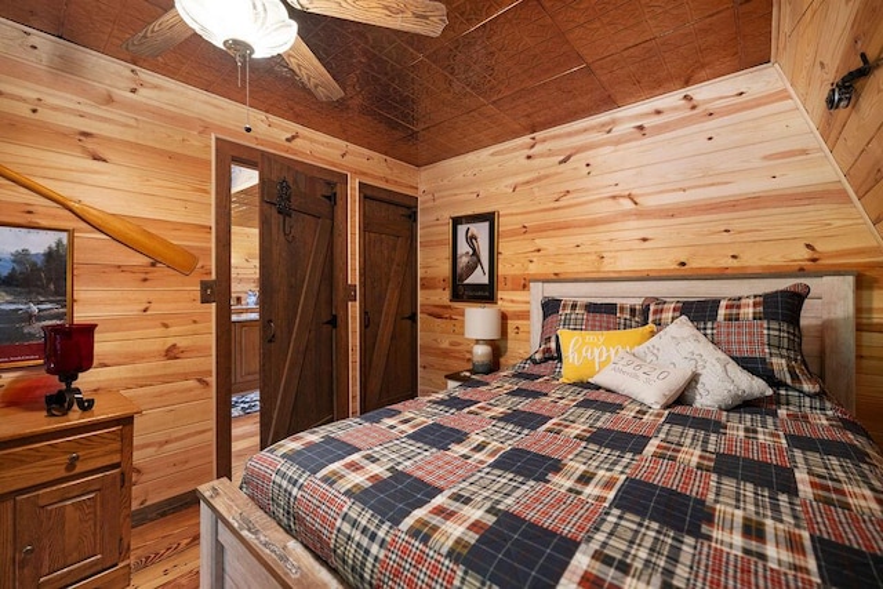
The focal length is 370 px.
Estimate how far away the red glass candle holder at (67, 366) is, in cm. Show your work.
Endpoints: (64, 323), (67, 414)
Real span ≈ 38.2 cm
Span in pixels = sqrt((67 - 64)^2 + (414 - 323)^2) = 91 px
Depth = focal length * real span / span in pixels = 370 * 38.2 / 91 = 155.3 cm
